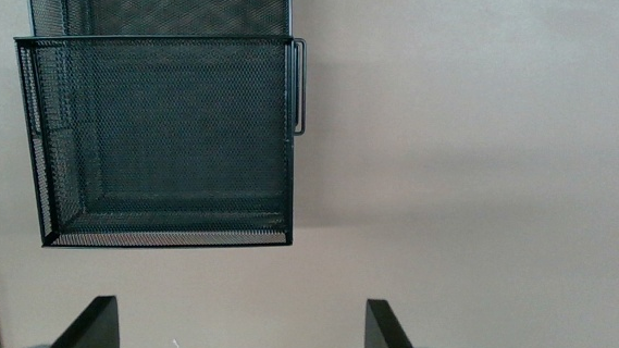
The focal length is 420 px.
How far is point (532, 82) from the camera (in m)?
0.54
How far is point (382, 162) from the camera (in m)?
0.56
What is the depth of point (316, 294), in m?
0.59
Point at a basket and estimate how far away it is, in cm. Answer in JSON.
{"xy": [163, 64], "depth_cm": 51.9}
